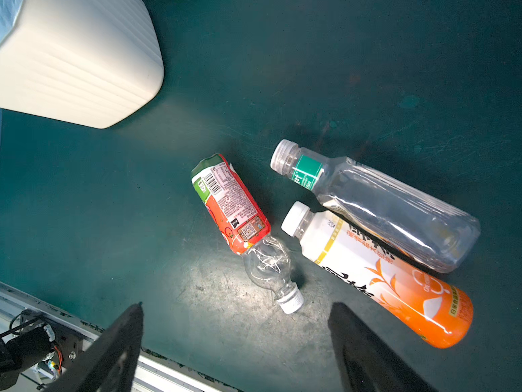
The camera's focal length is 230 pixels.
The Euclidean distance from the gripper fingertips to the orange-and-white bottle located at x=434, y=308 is 23 centimetres.
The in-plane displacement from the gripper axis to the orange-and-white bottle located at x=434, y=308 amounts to 19 centimetres to the right and 10 centimetres down.
